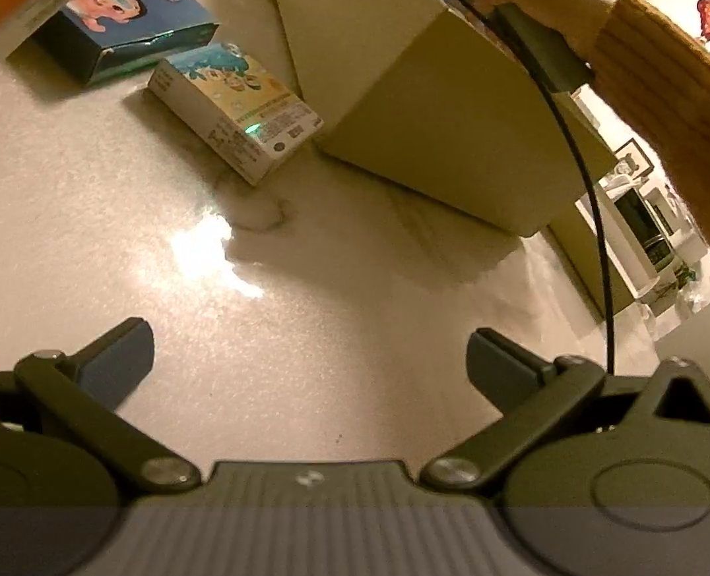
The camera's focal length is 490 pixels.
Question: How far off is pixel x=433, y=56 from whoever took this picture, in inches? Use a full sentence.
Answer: The distance from the camera to pixel x=433, y=56 is 9.4in.

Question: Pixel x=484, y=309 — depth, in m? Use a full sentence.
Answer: The distance from the camera to pixel x=484, y=309 is 0.315m.

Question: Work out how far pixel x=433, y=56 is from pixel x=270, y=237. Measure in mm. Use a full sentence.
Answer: distance from pixel x=433, y=56 to pixel x=270, y=237 is roughly 130mm

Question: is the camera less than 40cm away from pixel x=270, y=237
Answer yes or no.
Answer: yes

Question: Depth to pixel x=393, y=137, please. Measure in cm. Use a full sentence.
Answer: Seen from the camera, pixel x=393, y=137 lies at a depth of 28.5cm.

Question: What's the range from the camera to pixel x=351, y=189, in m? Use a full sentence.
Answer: The depth of pixel x=351, y=189 is 0.289m.

